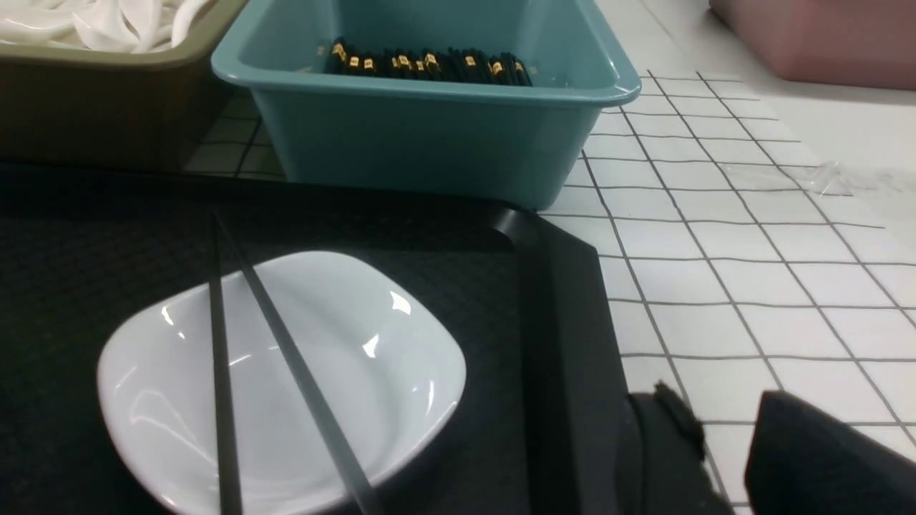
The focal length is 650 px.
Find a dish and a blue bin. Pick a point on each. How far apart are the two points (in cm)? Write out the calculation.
Dish: pixel (380, 351), depth ~ 28.3 cm
Blue bin: pixel (472, 140), depth ~ 36.7 cm
Difference in the image plane ~ 11.6 cm
Depth difference = 36.7 - 28.3 = 8.4 cm
Distance = sqrt(difference in the image plane**2 + depth difference**2) = sqrt(11.6**2 + 8.4**2) = 14.3 cm
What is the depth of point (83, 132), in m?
0.379
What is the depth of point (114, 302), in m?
0.320
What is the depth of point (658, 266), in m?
0.377
